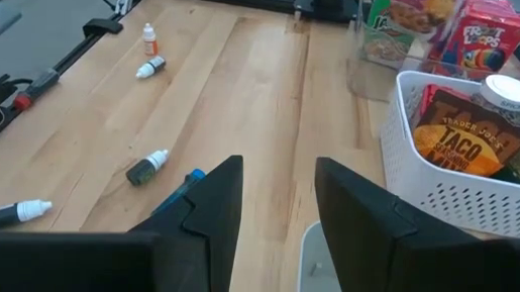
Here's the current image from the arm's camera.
Cropping in from just one edge, from which edge, top or bottom, would the white cap at [505, 91] survive longer than the brown packet at [466, 140]?
bottom
In a left-right flipped copy of this image, is the brown packet at [466, 140] to the left or right of the gripper?
left
